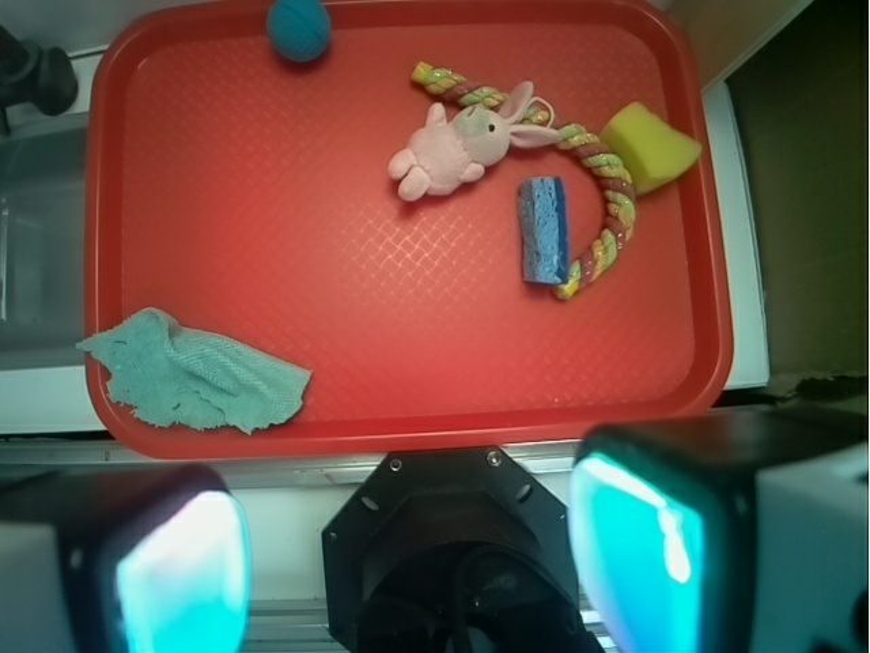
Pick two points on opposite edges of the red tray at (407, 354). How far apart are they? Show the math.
True span ≈ 41.0 cm
Edge pixels: (85, 235), (717, 209)
Apparent span = √((717 - 85)² + (235 - 209)²) = 633 px
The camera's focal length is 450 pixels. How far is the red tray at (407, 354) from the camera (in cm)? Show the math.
Depth = focal length · true span / apparent span = 450 · 41.0 / 633 = 29.1 cm
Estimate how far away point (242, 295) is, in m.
0.291
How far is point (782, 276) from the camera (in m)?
0.281
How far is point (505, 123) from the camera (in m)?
0.266
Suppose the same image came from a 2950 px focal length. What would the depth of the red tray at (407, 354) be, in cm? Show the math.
Depth = focal length · true span / apparent span = 2950 · 41.0 / 633 = 191.1 cm
